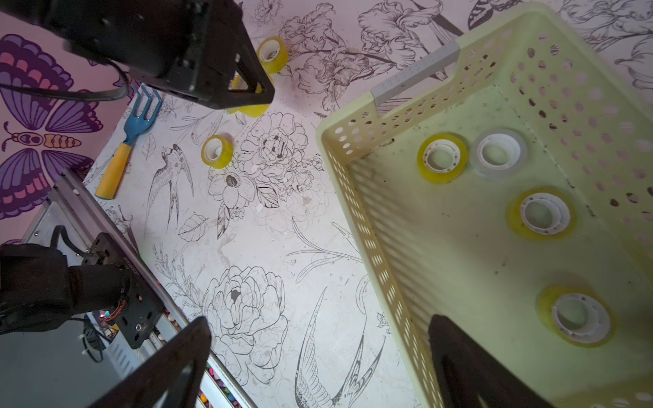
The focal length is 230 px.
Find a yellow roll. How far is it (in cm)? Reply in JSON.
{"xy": [445, 142], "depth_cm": 25.0}
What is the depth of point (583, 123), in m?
0.192
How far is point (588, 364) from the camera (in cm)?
19.2
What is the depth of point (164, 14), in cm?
13.3
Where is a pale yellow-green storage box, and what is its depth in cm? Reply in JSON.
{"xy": [450, 262], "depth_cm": 23.8}
